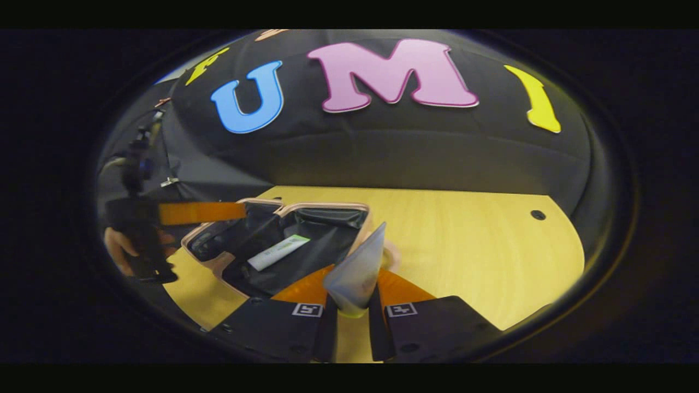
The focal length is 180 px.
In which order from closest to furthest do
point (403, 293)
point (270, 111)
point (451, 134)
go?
point (403, 293), point (451, 134), point (270, 111)

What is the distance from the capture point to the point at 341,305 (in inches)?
3.39

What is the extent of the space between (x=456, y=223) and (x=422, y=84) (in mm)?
369

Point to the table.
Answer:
(464, 246)

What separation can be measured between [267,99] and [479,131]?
57.8 centimetres

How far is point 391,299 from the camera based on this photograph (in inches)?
3.35

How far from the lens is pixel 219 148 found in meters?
0.57

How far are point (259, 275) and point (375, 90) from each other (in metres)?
0.50

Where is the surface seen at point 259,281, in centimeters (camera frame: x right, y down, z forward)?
(-16.6, 16.8, 25.4)

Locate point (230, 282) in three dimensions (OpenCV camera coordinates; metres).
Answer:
(-0.198, 0.153, 0.206)

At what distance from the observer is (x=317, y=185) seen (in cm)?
60.9

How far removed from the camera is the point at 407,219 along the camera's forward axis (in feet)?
1.32

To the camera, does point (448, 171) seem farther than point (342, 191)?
No

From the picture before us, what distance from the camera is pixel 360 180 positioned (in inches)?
21.01

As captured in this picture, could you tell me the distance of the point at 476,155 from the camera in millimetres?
350

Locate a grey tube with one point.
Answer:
(358, 271)

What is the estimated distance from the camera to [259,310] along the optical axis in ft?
0.20

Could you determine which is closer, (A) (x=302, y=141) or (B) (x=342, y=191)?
(A) (x=302, y=141)

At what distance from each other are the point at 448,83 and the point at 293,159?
50.9cm
